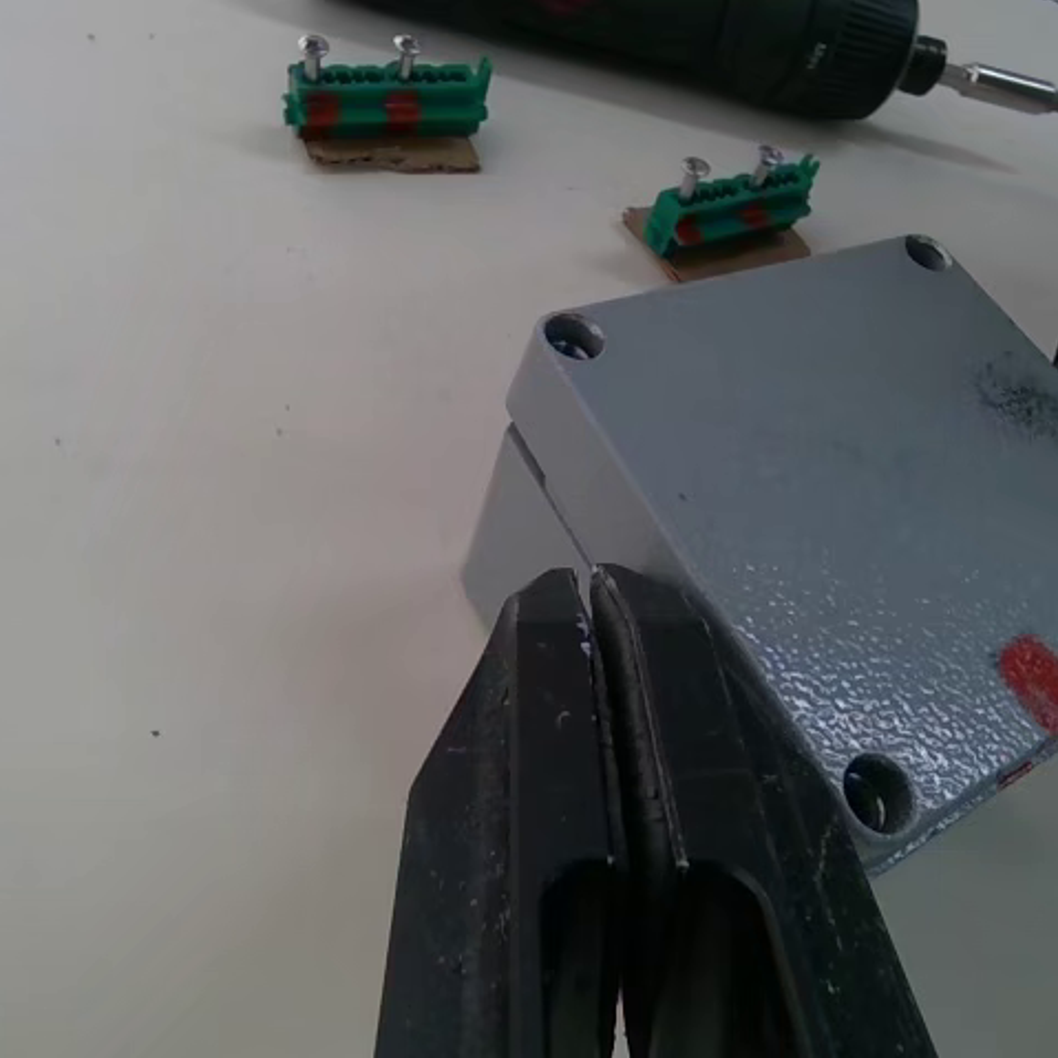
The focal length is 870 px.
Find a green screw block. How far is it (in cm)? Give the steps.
Location: (352, 102)
Edge pixels: (286, 101), (484, 96)
Size in the image = sqrt((484 - 286)**2 + (101 - 96)**2) = 198 px
True size ~ 4.6 cm
Distance = focal length * true size / size in the image = 870 * 4.6 / 198 = 20.2 cm
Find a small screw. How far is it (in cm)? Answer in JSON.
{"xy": [694, 168], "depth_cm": 19.1}
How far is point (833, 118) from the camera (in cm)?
25.5
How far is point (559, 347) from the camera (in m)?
0.108
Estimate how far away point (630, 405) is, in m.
0.102
